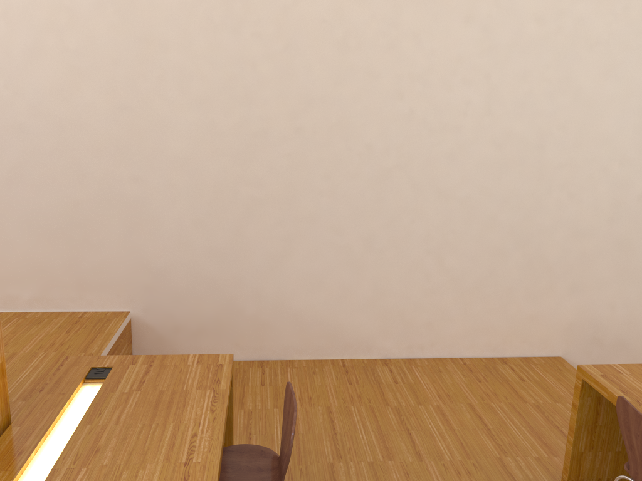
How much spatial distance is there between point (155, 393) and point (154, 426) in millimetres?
258

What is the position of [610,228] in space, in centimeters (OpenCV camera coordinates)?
(210, -9, 403)

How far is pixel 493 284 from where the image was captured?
404cm

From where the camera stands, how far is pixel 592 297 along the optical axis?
414cm

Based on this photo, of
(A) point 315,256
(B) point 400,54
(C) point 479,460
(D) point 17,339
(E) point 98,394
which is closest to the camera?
(E) point 98,394

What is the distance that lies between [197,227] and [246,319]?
0.73m

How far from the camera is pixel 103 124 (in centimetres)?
353

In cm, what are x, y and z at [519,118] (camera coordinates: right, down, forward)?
(135, -83, 379)

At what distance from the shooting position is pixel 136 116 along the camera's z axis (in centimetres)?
354

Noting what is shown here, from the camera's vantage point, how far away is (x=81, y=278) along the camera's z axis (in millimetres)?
3728

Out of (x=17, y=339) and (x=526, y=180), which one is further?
(x=526, y=180)

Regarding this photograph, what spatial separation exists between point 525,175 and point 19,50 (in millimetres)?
3378

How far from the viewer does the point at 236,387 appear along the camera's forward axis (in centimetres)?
356

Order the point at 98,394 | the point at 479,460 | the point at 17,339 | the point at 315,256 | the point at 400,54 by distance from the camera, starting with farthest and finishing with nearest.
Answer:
the point at 315,256
the point at 400,54
the point at 17,339
the point at 479,460
the point at 98,394

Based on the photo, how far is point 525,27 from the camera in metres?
3.66

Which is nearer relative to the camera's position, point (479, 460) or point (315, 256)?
point (479, 460)

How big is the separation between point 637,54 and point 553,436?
2.59 m

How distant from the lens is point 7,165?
3527mm

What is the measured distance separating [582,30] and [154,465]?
366cm

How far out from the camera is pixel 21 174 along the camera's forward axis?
3.55 m

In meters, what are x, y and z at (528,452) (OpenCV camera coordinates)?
(1.11, 1.13, 2.97)

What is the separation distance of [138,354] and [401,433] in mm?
1915

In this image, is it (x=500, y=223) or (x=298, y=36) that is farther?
(x=500, y=223)
